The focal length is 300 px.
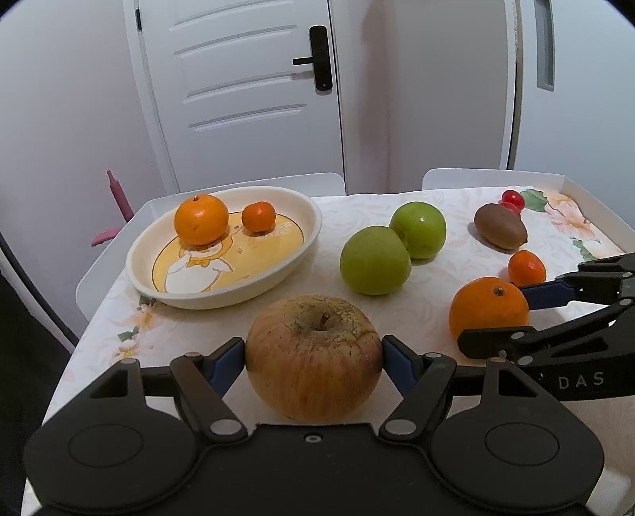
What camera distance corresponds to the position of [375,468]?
4.8 centimetres

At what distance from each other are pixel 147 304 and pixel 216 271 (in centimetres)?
7.6

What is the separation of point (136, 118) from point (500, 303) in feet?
4.388

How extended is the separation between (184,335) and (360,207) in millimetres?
245

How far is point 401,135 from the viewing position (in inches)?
37.38

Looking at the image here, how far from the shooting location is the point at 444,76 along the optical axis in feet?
1.703

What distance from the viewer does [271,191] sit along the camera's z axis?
344 mm

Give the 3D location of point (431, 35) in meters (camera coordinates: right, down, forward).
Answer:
(0.288, -0.580, 0.498)

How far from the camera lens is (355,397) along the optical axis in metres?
0.123

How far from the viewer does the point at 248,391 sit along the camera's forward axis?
177mm

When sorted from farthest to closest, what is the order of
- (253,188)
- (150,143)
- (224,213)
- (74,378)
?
1. (150,143)
2. (253,188)
3. (224,213)
4. (74,378)

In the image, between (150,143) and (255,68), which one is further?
(150,143)

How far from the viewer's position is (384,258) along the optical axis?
20.9 centimetres

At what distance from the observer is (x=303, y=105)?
41.14 inches

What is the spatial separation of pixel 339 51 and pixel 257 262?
41.51 inches

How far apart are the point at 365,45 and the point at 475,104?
721 mm

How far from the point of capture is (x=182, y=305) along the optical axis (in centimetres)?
21.6

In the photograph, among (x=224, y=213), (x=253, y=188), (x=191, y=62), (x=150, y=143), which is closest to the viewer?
(x=224, y=213)

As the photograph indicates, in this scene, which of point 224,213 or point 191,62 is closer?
point 224,213

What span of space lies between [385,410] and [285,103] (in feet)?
3.849

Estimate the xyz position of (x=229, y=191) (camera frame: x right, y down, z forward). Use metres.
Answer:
(-0.107, -0.105, 0.354)

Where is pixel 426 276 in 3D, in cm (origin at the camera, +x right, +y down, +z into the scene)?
(10.0, 0.2, 24.8)

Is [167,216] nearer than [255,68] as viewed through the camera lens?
Yes
